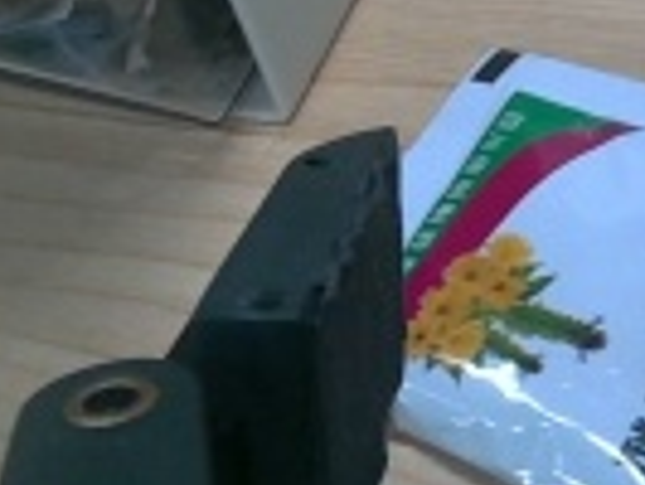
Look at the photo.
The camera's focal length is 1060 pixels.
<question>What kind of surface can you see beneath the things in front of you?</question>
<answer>It is a light wood-grain surface.</answer>
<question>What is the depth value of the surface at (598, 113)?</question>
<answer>0.16 m</answer>
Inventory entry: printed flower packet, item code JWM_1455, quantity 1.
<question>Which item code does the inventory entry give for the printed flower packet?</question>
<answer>The item code is JWM_1455.</answer>
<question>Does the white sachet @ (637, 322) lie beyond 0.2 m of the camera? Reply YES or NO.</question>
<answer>NO</answer>
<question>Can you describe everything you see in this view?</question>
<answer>A dark gripper part reaches up from the bottom of the view over a light wood-grain surface. To its right is a glossy pale packet printed with yellow flowers, green stems and a green and magenta band. At the top left is part of a grey-white, box-like object with something clear and shiny by it.</answer>
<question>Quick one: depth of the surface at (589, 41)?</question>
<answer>0.18 m</answer>
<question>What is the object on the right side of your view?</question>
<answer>A shiny printed packet</answer>
